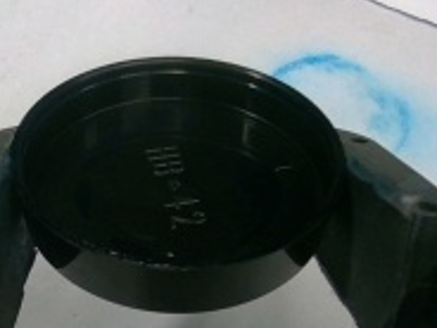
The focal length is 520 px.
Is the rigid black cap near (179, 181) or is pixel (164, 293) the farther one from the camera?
The rigid black cap near (179, 181)
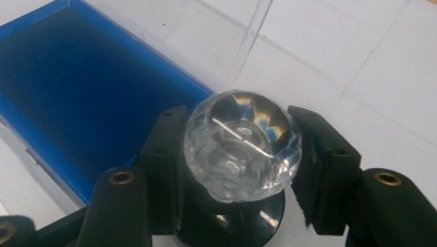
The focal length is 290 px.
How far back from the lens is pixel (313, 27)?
22.5 cm
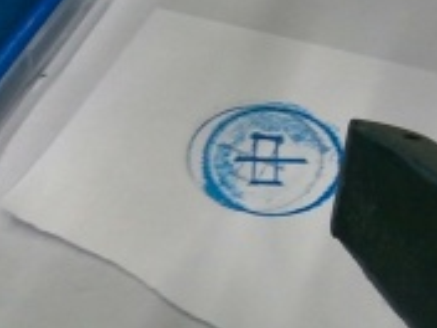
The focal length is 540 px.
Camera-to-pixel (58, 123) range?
17.7 cm
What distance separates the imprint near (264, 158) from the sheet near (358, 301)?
4.9 cm
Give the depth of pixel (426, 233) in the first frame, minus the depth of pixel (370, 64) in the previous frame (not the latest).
-14.1 cm
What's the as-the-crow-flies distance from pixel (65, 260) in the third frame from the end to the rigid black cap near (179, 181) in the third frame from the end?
2.7 cm
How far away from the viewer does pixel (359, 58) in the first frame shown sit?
18.7 cm
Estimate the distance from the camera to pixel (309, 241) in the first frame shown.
7.6 cm
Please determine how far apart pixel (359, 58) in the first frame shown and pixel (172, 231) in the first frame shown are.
12.5 cm
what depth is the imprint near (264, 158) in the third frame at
16.6 cm
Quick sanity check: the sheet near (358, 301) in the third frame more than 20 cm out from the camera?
No
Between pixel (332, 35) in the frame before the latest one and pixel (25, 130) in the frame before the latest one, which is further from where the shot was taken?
Pixel (332, 35) in the frame before the latest one
